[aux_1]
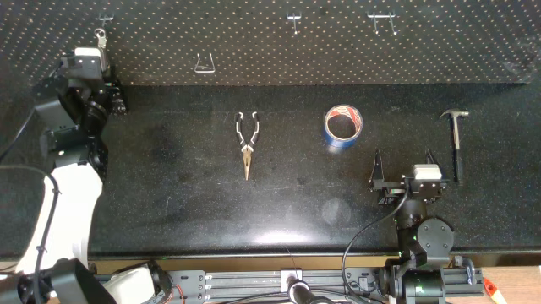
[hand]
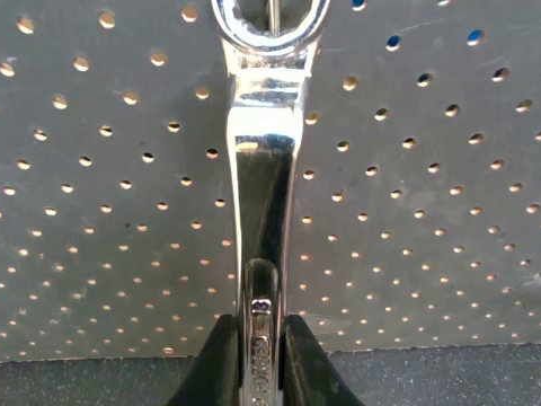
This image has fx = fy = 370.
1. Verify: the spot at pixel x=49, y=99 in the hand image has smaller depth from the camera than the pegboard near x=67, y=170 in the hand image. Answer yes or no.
yes
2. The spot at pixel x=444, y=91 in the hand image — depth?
approximately 133mm
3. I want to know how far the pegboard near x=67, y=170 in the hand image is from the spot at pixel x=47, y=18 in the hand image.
approximately 59mm
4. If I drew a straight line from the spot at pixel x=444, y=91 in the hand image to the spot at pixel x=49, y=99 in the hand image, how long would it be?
approximately 142mm
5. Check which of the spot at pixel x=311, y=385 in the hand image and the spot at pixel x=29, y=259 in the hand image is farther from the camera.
the spot at pixel x=29, y=259 in the hand image
